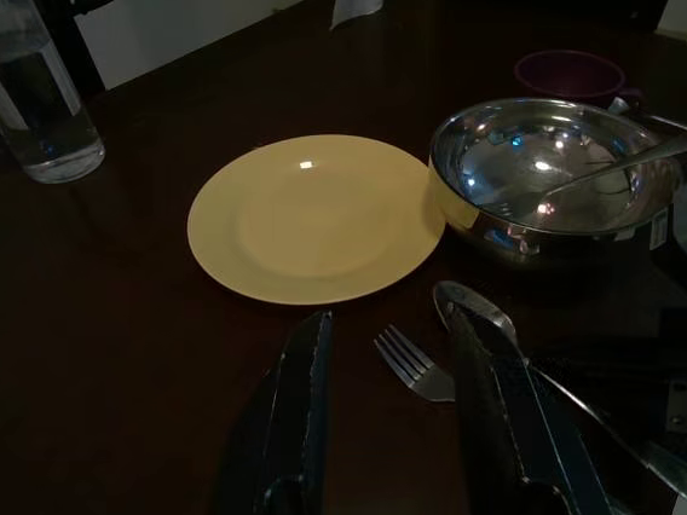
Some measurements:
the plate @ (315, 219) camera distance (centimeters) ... 41.5
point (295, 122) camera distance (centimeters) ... 53.2
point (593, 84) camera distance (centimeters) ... 49.2
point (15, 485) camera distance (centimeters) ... 27.3
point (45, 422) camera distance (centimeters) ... 29.9
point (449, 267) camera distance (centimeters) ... 36.6
